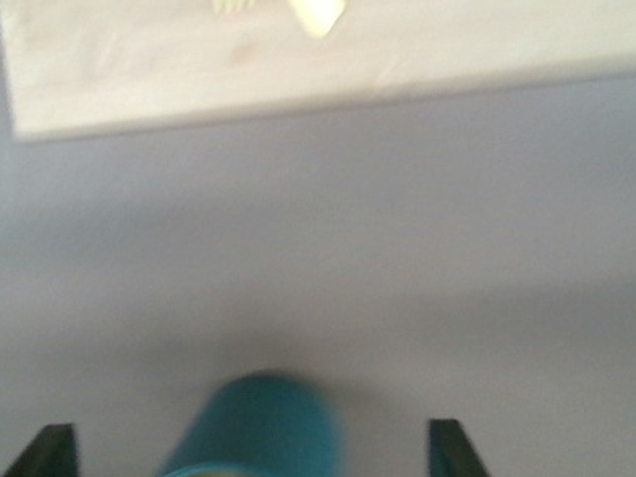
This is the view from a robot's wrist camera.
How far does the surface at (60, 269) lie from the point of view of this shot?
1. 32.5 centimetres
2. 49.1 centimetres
1
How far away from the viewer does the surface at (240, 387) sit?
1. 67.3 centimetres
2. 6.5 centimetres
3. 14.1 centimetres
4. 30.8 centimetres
4
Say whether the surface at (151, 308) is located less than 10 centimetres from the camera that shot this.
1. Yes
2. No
2
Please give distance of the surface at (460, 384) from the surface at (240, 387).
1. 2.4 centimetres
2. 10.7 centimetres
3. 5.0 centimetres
2
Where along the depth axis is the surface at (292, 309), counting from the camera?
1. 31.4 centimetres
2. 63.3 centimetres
1
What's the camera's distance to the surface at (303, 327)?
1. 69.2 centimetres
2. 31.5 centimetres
2
